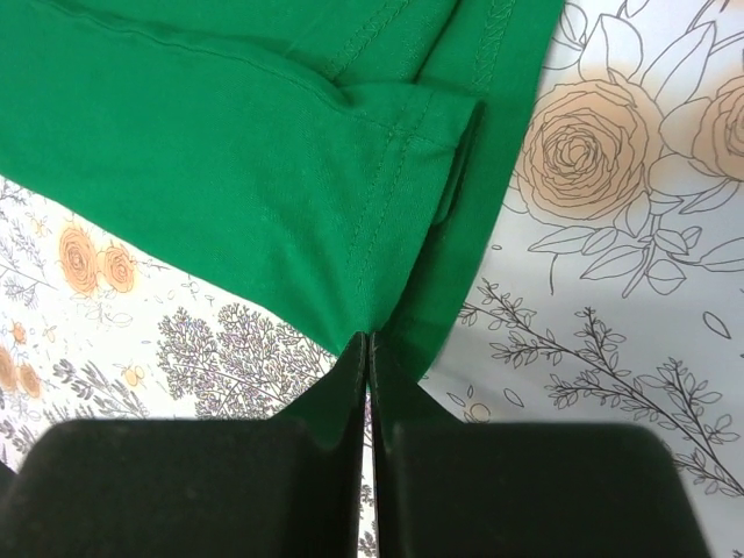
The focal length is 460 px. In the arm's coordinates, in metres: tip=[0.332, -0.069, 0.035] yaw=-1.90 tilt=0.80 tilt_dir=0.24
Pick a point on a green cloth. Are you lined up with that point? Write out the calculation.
Green cloth: at (274, 145)
Spot straight below the gripper: (390, 328)
Error right in the picture ≈ -0.049 m
Error up in the picture ≈ 0.064 m
Picture right, in the arm's axes = (cos(yaw), sin(yaw)) = (cos(-1.90), sin(-1.90)) = (-0.323, -0.946)
Picture up, in the arm's axes = (-sin(yaw), cos(yaw)) = (0.946, -0.323)
Move = error right · picture right + error up · picture up = -0.049 · (-0.323, -0.946) + 0.064 · (0.946, -0.323) = (0.076, 0.026) m
Goal = tip + move = (0.332, -0.069) + (0.076, 0.026) = (0.408, -0.043) m
Length of the move = √(0.076² + 0.026²) = 0.080 m
Lined up (within 0.02 m)? 0.080 ≥ 0.02, so no
